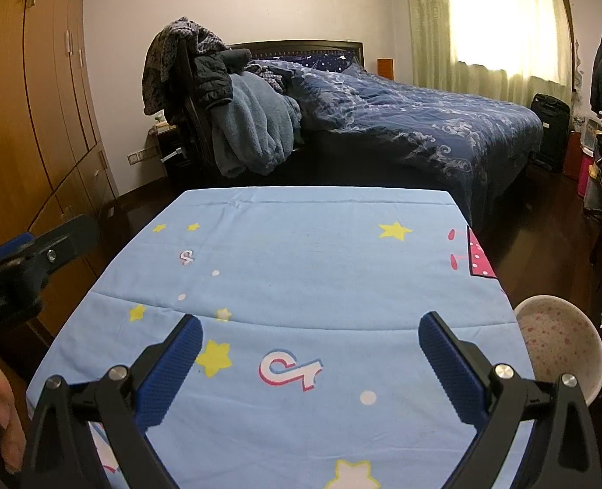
**Question:** Give the pixel coordinates of a light blue cloth.
**Answer:** (311, 263)

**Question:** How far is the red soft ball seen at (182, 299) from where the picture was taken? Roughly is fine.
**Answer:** Not in view

**Question:** Roughly how far is the table seen at (267, 211) from the spot at (275, 30) in the actual scene? Roughly is fine.
**Answer:** 252 cm

**Question:** Distance of the spot at (371, 102) relative to the spot at (534, 202)? Roughly is fine.
**Answer:** 138 cm

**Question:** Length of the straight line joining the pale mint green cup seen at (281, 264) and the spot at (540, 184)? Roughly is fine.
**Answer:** Not found

**Question:** the depth at the spot at (144, 406)? Roughly is fine.
**Answer:** 6 cm

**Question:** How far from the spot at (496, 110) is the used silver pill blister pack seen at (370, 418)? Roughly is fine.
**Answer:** Not found

